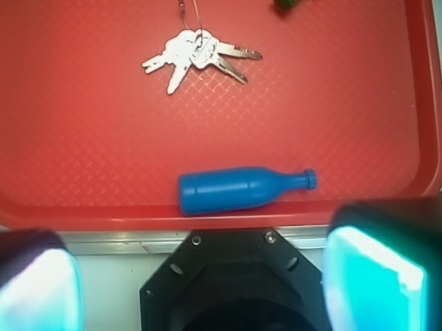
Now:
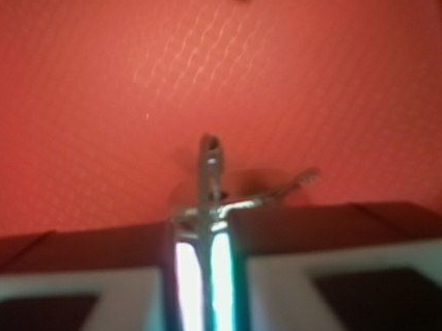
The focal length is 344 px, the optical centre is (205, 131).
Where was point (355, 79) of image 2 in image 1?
[347, 90]
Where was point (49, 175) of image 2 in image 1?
[115, 104]
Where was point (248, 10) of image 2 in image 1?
[285, 28]
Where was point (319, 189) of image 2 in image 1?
[308, 160]
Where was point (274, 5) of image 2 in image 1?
[302, 29]
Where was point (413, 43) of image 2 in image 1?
[390, 76]
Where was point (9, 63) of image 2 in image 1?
[111, 20]
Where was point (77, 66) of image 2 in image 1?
[159, 34]
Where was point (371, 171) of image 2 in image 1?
[348, 157]
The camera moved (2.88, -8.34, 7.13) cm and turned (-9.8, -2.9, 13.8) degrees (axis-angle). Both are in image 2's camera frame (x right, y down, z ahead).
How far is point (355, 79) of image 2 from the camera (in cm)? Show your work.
Match in image 1: (347, 90)
Lens distortion: small
With the camera's turn undone = (347, 90) rotated by (9.8, 2.9, -13.8) degrees = (352, -10)
Disparity in y = -10 - 79 = -89 px
Pixels from centre = -10 - 131 = -141 px
Depth = (focal length * move down - pixels from centre * move ahead) / disparity = (344 * (-8.34) - (-141) * 7.13) / (-89) = (-2868.96 - (-1005.33)) / (-89) = -1863.63 / (-89) = 20.9 cm
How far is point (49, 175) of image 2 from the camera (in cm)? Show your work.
Match in image 1: (115, 104)
Lens distortion: small
With the camera's turn undone = (115, 104) rotated by (9.8, 2.9, -13.8) degrees = (120, 65)
Disparity in y = 65 - 175 = -110 px
Pixels from centre = 65 - 131 = -66 px
Depth = (focal length * move down - pixels from centre * move ahead) / disparity = (344 * (-8.34) - (-66) * 7.13) / (-110) = (-2868.96 - (-470.58)) / (-110) = -2398.38 / (-110) = 21.8 cm
